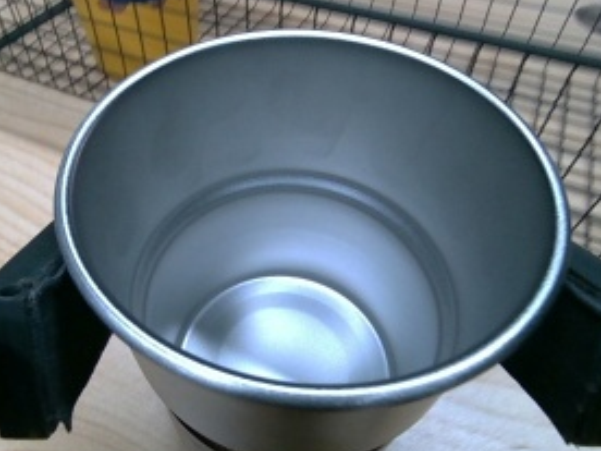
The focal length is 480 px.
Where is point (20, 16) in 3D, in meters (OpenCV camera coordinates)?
(-0.189, -0.142, 0.299)

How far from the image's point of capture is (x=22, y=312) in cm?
5.8

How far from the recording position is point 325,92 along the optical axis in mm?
97

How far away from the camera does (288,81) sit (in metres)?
0.095

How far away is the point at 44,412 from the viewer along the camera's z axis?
0.065 metres

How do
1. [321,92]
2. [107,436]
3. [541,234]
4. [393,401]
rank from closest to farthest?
[393,401] < [541,234] < [321,92] < [107,436]

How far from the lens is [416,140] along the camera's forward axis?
0.316 ft

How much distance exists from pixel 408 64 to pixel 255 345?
70mm

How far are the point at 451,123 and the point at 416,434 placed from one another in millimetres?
99

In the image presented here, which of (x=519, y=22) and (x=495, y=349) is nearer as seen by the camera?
(x=495, y=349)

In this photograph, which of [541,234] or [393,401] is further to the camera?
[541,234]

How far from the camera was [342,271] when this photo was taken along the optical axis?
122mm

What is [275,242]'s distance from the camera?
120 mm

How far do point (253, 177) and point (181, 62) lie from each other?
0.104ft

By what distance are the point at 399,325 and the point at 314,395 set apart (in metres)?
0.064

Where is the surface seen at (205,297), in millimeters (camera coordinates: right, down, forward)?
(-24, 18, 117)

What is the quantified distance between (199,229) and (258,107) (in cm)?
3.1

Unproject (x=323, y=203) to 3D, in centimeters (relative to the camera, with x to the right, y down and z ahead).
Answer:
(0.5, -0.5, 11.3)

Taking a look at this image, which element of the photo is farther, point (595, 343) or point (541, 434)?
point (541, 434)

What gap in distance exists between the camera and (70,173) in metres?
0.066

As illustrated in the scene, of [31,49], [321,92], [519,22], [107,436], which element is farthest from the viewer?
[519,22]

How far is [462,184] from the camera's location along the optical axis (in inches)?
3.61
